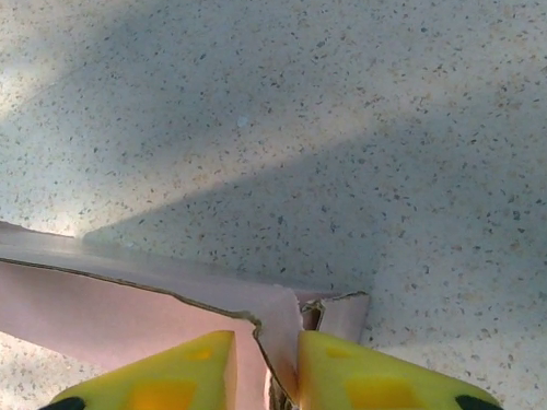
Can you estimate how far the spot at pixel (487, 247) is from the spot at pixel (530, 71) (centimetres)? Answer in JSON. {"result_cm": 10.0}
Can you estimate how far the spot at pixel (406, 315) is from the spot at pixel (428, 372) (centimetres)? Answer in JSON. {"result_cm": 15.9}
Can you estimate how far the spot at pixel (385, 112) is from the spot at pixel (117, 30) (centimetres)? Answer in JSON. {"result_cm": 22.6}
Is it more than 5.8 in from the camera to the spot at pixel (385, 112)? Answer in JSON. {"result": true}
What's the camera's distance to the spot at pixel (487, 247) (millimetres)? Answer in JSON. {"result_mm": 219}
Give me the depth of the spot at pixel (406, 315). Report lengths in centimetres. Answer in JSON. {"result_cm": 22.2}
